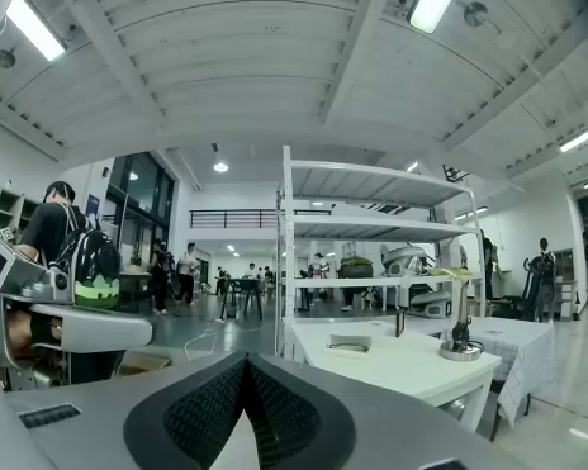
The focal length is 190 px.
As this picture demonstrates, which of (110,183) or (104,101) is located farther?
(110,183)

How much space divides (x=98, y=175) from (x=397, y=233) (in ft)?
15.20

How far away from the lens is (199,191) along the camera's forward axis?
5982 millimetres

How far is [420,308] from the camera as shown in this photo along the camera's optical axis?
5.648 ft

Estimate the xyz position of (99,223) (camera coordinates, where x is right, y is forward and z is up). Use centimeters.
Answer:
(-327.5, 224.9, 28.3)

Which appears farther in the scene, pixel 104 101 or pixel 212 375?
pixel 104 101

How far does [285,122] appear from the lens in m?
2.04

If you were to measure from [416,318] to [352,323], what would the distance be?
98.8 cm

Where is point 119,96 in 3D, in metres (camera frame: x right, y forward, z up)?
(-1.704, 1.265, 1.541)

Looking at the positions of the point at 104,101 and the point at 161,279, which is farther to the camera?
the point at 161,279

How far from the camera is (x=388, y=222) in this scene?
1.35 m

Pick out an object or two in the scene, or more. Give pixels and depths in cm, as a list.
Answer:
- case (347, 345): 64.8 cm

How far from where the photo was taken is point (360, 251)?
202.69 inches

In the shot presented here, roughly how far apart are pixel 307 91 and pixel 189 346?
2.90m

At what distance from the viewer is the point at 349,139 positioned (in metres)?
2.20

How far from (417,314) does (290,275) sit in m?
1.45

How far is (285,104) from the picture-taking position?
1.92 metres

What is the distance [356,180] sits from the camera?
160.7 centimetres
